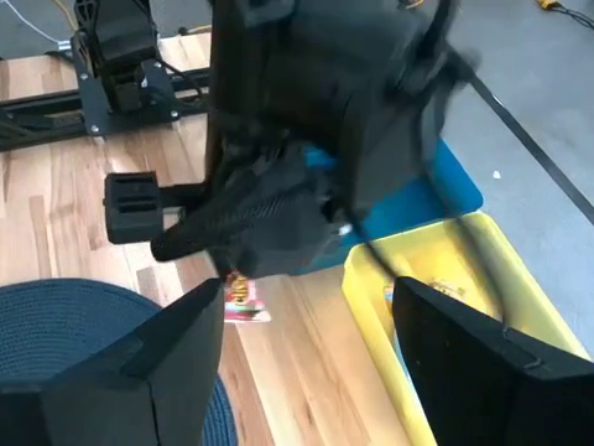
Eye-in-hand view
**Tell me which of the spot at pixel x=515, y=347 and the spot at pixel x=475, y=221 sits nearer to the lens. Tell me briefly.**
That would be the spot at pixel x=515, y=347.

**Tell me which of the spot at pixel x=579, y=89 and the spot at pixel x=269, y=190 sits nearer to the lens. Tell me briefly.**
That would be the spot at pixel x=269, y=190.

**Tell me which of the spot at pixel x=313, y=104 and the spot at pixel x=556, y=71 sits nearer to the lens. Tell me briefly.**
That would be the spot at pixel x=313, y=104.

